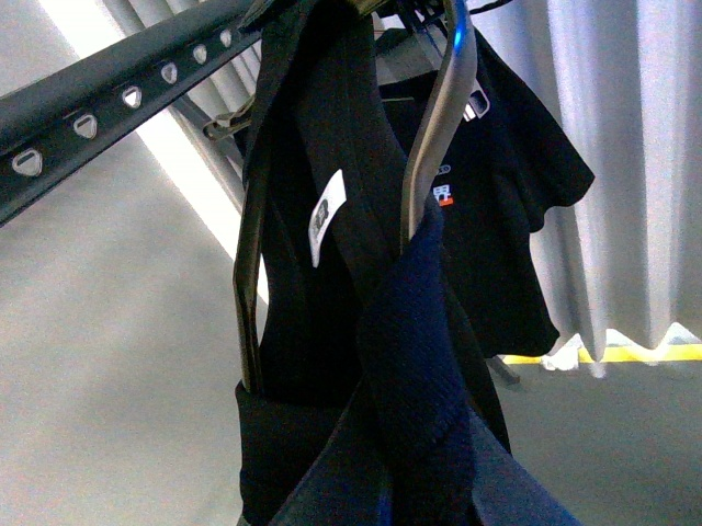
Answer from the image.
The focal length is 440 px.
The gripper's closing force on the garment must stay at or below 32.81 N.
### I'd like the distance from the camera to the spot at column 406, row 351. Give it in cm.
The camera depth at the spot at column 406, row 351 is 6.8 cm.

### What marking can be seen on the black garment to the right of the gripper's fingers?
It has a small print in white and orange-red.

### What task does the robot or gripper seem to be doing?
It seems to be handling dark clothing that is hanging up.

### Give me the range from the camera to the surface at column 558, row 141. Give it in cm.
The image puts the surface at column 558, row 141 at a depth of 72.7 cm.

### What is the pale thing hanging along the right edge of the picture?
It looks like a pale grey curtain hanging in folds.

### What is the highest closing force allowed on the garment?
32.81 N

